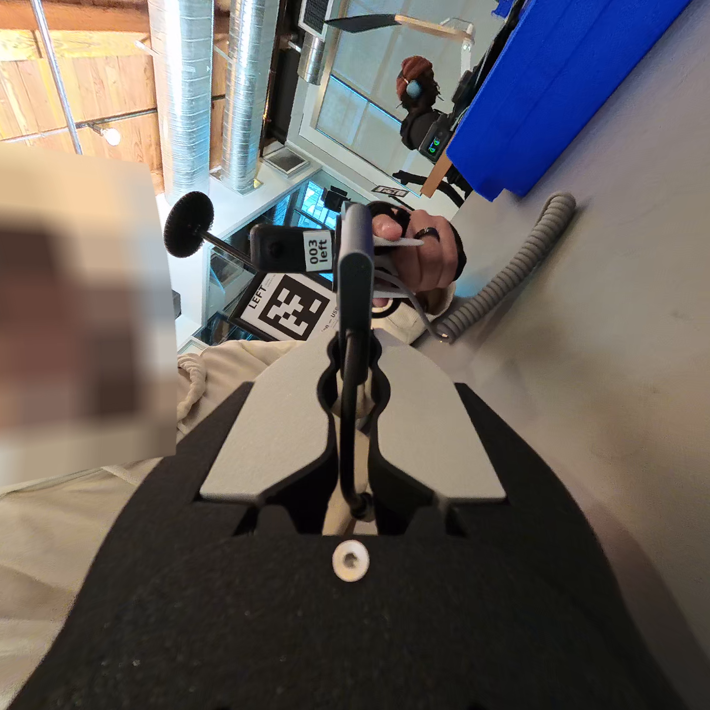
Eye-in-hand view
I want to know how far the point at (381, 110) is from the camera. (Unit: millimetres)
Roughly 4392 mm
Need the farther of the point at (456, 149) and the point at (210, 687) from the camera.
The point at (456, 149)
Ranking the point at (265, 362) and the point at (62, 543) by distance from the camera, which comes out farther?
The point at (265, 362)
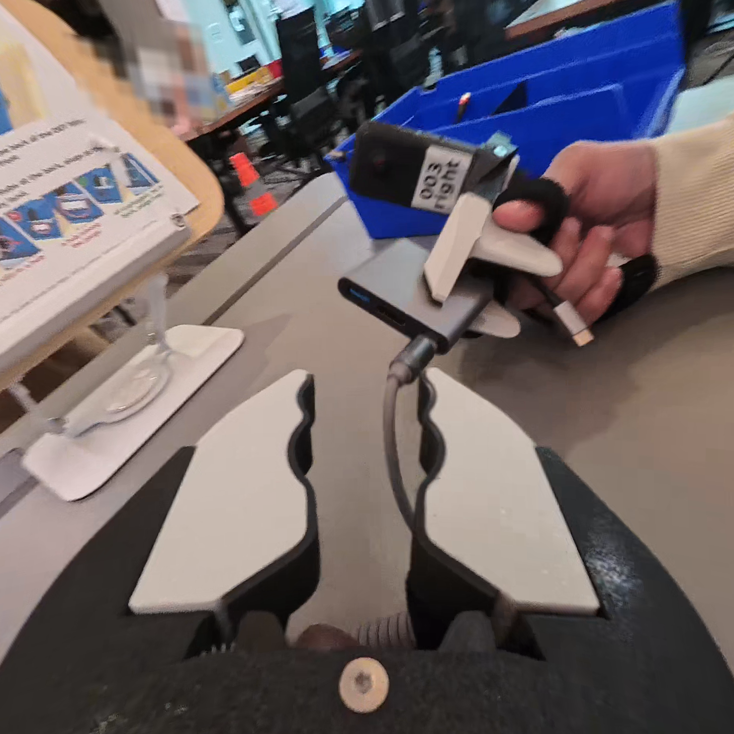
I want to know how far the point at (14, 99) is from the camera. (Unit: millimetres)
Roughly 329 mm
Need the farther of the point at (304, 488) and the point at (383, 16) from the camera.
The point at (383, 16)
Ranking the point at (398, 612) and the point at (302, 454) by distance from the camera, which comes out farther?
The point at (398, 612)
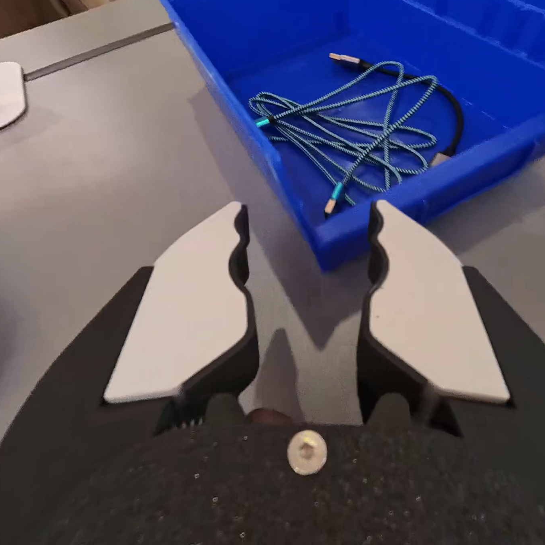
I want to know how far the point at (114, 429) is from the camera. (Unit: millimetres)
Roughly 64 mm
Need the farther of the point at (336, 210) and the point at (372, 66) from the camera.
The point at (372, 66)
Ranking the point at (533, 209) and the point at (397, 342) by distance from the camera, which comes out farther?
The point at (533, 209)
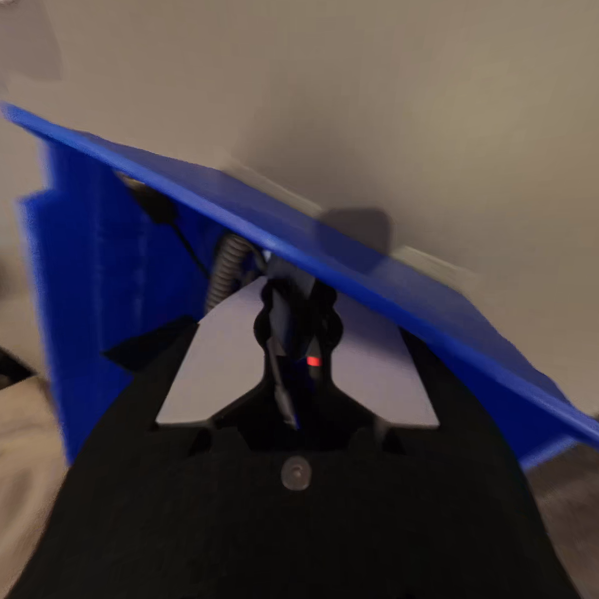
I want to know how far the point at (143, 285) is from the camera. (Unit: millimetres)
Roughly 176 mm
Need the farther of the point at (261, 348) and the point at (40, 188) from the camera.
The point at (40, 188)
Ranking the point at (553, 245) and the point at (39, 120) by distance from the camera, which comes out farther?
The point at (553, 245)
